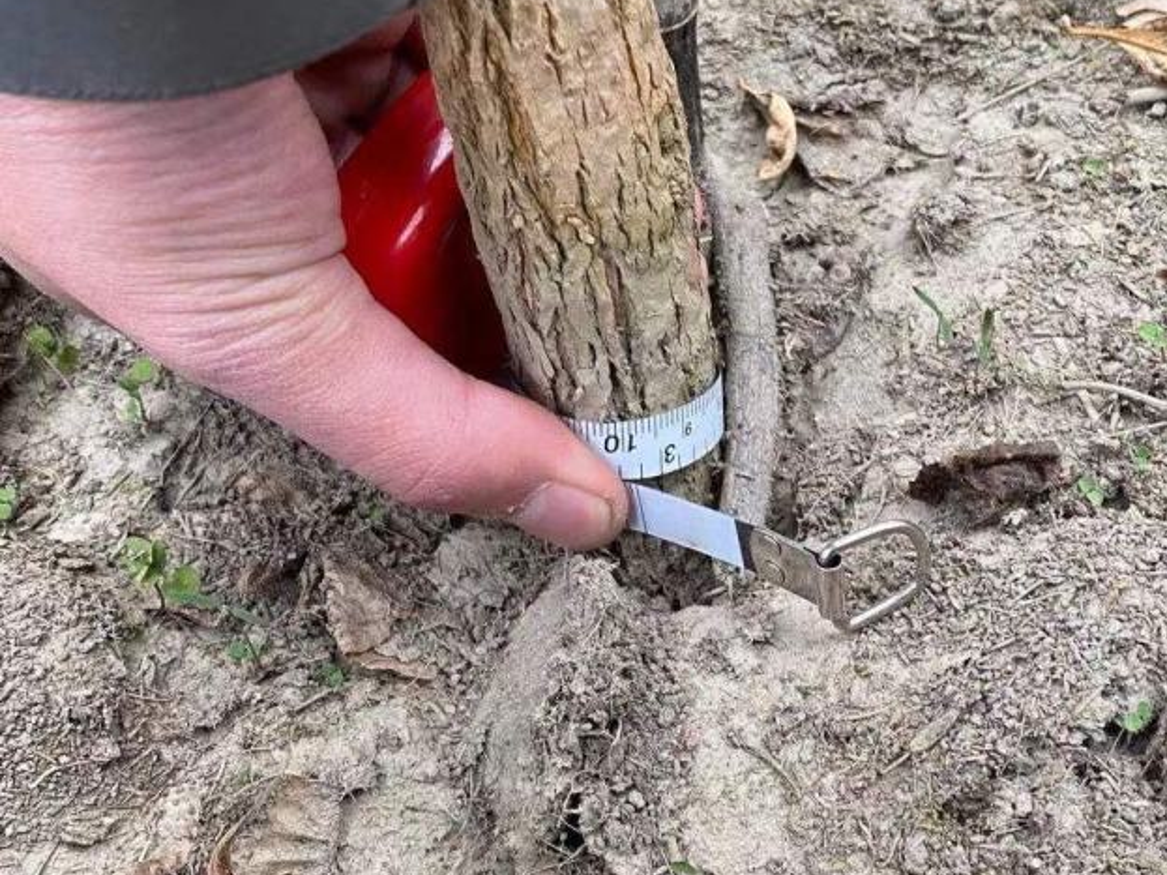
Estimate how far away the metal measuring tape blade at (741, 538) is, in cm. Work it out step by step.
Edge pixels: (598, 419), (876, 624)
Real size: about 5.2 cm
Size in the image = sqrt((876 - 598)^2 + (624 - 419)^2) = 345 px
Focal length: about 1600 px
Depth = focal length * real size / size in the image = 1600 * 5.2 / 345 = 24.1 cm
